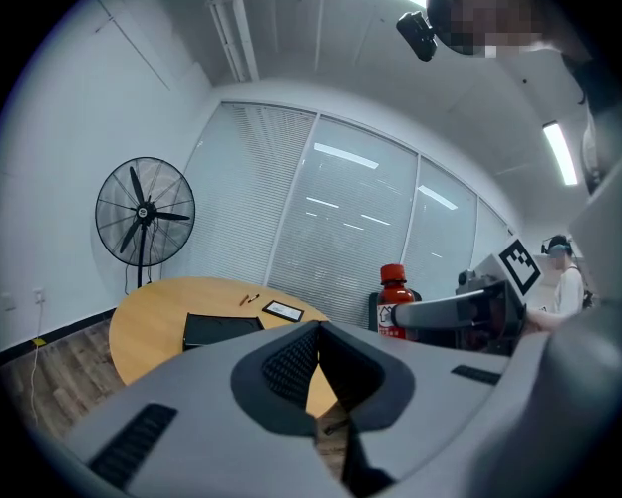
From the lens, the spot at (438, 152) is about 1.28 meters away.
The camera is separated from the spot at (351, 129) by 1.22 meters.
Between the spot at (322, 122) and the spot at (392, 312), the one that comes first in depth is the spot at (392, 312).
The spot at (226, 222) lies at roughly 1.17 meters from the camera.
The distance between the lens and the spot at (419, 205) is 1.27 meters.
